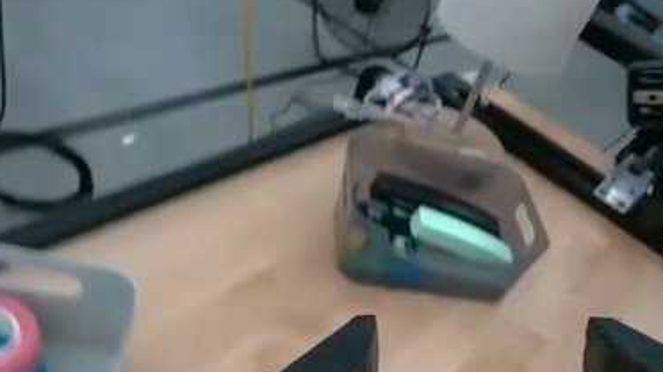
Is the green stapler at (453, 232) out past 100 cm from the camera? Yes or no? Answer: no
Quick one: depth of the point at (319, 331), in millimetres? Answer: 486
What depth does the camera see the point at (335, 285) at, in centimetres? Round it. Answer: 53
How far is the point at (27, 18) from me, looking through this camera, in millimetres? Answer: 2288
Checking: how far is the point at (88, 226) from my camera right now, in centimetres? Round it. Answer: 51
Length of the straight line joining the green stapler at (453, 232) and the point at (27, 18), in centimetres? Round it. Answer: 219
